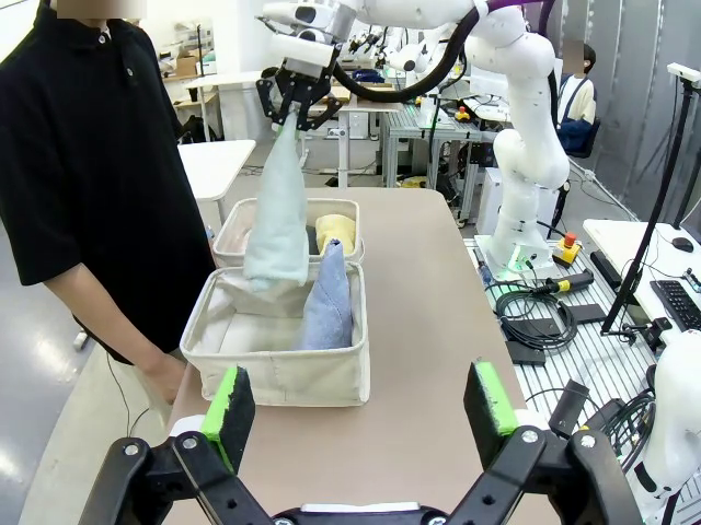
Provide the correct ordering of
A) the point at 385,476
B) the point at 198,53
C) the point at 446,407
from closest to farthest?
the point at 385,476 < the point at 446,407 < the point at 198,53

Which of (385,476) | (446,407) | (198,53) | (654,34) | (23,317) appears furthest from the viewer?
(198,53)

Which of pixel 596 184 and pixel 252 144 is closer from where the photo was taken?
pixel 252 144

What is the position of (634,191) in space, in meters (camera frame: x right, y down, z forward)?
(2.828, -0.750, 3.171)

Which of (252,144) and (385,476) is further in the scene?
(252,144)

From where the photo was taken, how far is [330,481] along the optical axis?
507 millimetres

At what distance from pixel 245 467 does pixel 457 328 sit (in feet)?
1.53

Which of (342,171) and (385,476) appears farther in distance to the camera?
(342,171)

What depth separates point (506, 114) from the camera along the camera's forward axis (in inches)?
91.25

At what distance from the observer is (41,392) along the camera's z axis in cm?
149.6

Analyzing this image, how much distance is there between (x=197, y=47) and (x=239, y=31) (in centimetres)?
92.8

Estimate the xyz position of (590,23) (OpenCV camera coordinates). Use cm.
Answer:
(260.3, -263.2, 311.9)

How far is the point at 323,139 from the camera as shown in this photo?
4.27 meters

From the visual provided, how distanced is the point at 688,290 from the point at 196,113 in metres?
4.29

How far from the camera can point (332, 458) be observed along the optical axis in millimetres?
536

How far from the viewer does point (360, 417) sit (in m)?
0.59

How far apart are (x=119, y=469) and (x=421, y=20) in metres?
0.59

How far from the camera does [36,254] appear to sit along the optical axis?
0.45 metres

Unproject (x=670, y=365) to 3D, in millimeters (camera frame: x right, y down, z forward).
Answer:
(443, 136, 406)

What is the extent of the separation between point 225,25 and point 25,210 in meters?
3.47

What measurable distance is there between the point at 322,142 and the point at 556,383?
3914 mm

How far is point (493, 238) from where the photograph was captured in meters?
1.16

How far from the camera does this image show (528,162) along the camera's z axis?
0.92 meters
